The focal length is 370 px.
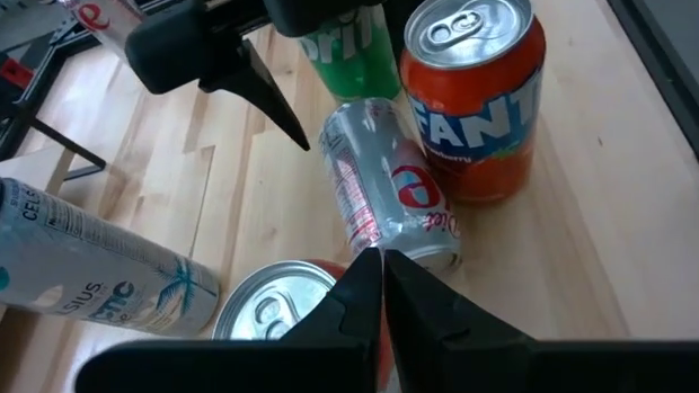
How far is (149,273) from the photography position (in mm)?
229

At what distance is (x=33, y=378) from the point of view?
0.31m

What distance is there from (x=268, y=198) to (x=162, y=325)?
124mm

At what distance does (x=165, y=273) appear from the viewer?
0.788ft

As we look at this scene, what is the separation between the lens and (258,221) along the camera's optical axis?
0.31m

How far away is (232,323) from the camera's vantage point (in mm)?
131

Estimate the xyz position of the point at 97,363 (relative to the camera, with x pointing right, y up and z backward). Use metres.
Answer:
(-0.024, -0.016, -0.034)

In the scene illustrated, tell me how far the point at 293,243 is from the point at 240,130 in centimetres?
15.1

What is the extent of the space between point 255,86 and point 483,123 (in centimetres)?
11.8

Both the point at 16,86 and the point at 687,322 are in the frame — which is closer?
the point at 687,322

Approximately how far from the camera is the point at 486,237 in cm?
23.5

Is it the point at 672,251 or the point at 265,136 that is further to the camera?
the point at 265,136

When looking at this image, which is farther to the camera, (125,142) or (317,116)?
(125,142)

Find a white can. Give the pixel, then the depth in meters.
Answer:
[85, 270], 0.193 meters

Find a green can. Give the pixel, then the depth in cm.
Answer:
[351, 45], 25.4 cm

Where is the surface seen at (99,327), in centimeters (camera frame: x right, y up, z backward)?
(-21.6, -11.3, -31.1)

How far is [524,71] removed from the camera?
0.15m

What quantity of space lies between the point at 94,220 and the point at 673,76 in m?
0.38

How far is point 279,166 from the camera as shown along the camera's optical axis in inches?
12.92
